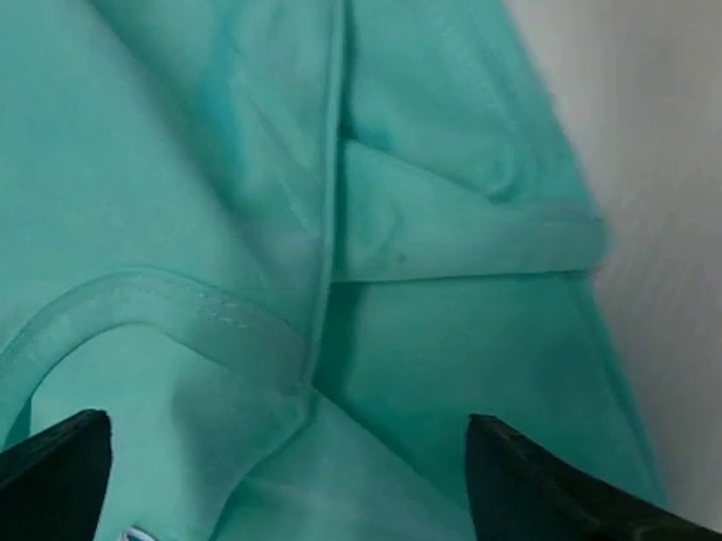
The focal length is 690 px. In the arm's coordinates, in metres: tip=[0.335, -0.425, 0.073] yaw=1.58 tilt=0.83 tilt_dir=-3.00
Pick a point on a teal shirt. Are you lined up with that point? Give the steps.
Teal shirt: at (239, 190)
Spot straight below the gripper: (317, 398)
Error right in the picture ≈ -0.022 m
Error up in the picture ≈ 0.061 m
Picture right, in the arm's axes = (cos(yaw), sin(yaw)) = (cos(1.58), sin(1.58)) = (-0.009, 1.000)
Picture up, in the arm's axes = (-sin(yaw), cos(yaw)) = (-1.000, -0.009)
Move = error right · picture right + error up · picture up = -0.022 · (-0.009, 1.000) + 0.061 · (-1.000, -0.009) = (-0.061, -0.023) m
New position = tip + move = (0.335, -0.425) + (-0.061, -0.023) = (0.274, -0.448) m
Distance to move = √((-0.061)² + (-0.023)²) = 0.065 m
Lined up (within 0.02 m)? 0.065 ≥ 0.02, so no
